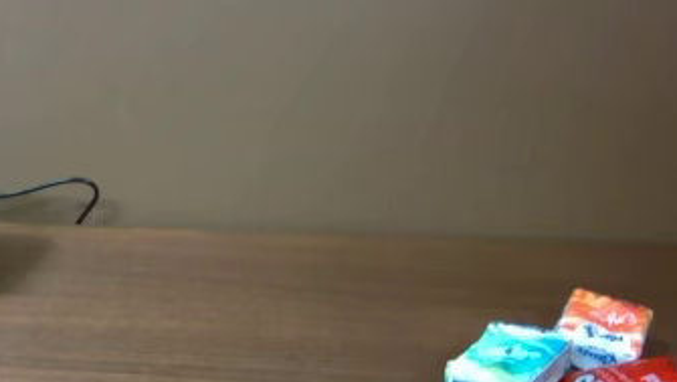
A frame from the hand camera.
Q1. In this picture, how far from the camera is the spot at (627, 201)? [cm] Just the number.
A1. 69.5

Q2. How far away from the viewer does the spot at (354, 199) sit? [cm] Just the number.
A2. 64.9

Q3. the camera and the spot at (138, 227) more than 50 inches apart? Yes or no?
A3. No.

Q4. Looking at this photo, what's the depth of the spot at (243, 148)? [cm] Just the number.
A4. 61.5

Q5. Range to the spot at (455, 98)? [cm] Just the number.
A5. 63.2

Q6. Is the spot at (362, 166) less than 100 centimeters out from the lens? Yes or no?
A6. Yes.

